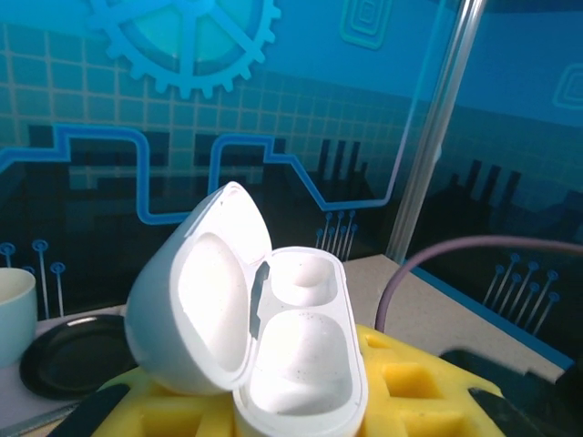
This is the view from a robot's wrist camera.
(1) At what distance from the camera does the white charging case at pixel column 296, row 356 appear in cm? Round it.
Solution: 7 centimetres
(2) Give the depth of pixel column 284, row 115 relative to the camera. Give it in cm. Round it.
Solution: 64 centimetres
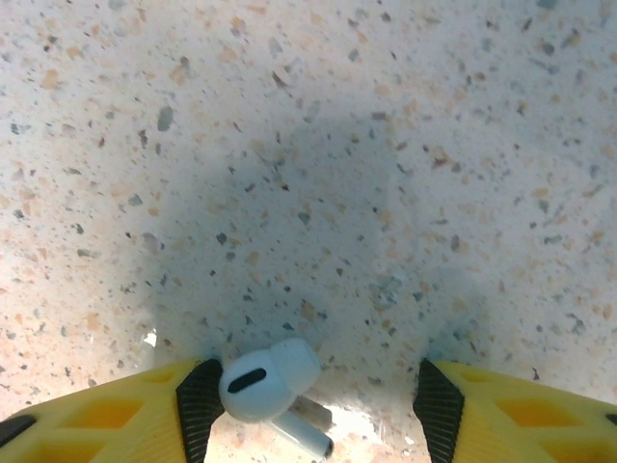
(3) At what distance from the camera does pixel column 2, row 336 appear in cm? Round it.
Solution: 9 centimetres
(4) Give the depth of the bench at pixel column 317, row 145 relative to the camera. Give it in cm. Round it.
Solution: 8 centimetres
